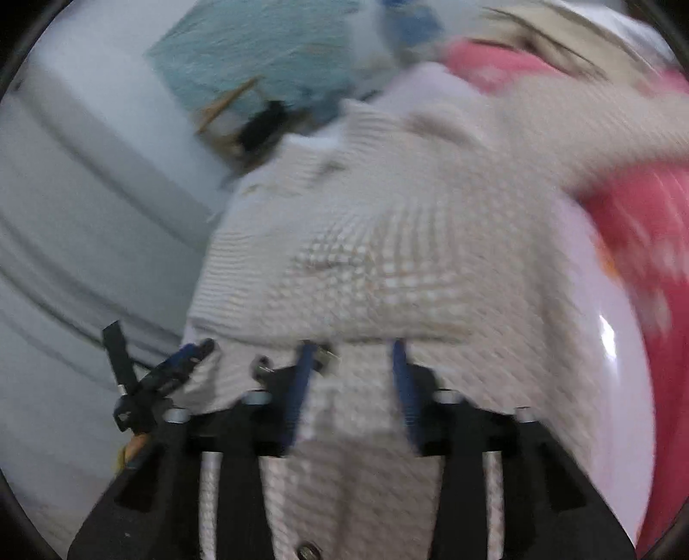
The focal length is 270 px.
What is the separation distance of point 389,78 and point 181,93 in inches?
55.92

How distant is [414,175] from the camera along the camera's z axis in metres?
0.249

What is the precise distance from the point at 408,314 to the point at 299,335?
10.0cm

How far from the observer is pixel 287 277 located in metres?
0.276

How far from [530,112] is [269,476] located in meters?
0.399

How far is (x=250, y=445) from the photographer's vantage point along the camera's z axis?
2.41 inches

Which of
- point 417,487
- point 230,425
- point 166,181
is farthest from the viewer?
point 166,181

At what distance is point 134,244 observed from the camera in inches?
41.85

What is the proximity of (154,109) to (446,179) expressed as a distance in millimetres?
1937

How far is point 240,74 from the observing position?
3.899ft

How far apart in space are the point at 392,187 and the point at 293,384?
22.6 centimetres

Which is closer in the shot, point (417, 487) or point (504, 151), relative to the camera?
point (417, 487)

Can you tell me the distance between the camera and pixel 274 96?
4.432 ft

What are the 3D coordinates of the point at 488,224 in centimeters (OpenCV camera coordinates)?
(9.7, -4.4, 16.8)

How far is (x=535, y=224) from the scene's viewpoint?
153 mm

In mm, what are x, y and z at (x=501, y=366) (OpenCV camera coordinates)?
(87, 46, 132)

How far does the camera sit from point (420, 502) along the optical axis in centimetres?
11.5

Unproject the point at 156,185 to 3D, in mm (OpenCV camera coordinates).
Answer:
(-1158, -602, 1190)

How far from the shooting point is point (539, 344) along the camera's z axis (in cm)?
12.6

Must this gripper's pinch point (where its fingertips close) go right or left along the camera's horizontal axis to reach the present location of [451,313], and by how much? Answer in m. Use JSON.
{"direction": "right", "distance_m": 0.065}

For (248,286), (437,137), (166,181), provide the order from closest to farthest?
(437,137)
(248,286)
(166,181)

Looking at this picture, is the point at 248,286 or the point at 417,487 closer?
the point at 417,487

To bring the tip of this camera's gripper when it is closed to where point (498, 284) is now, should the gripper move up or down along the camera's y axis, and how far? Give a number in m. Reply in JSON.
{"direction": "up", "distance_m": 0.038}

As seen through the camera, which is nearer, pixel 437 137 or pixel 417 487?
pixel 417 487

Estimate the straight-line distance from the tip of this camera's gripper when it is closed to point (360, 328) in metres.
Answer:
0.073

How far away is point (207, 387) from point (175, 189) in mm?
1490

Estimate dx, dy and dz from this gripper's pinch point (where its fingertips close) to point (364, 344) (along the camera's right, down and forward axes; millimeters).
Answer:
(9, 7, 64)
